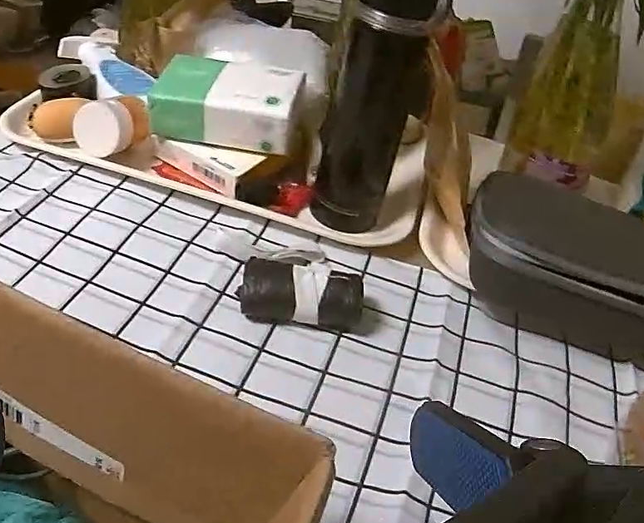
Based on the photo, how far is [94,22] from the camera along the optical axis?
0.873 metres

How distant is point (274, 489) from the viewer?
19.2 cm

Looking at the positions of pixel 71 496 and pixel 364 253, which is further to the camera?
pixel 364 253

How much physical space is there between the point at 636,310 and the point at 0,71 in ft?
3.233

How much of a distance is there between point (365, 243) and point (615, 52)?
338 millimetres

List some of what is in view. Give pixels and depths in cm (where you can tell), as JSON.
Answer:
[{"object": "box", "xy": [95, 385], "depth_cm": 19.9}, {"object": "white band", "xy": [303, 293]}]

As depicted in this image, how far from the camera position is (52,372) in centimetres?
20.4

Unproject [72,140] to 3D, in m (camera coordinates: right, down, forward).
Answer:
(-0.246, -0.122, 0.580)

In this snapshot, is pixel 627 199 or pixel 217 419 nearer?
pixel 217 419

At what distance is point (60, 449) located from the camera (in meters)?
0.222

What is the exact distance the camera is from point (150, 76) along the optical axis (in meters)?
0.655

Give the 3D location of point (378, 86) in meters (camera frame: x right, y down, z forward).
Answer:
(0.048, -0.138, 0.483)

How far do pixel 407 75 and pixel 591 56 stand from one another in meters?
0.240

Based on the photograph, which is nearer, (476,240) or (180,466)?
(180,466)

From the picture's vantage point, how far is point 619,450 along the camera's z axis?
415 millimetres

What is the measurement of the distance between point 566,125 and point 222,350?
42.8 cm

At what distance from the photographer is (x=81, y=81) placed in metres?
0.605

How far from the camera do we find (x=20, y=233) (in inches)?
18.54
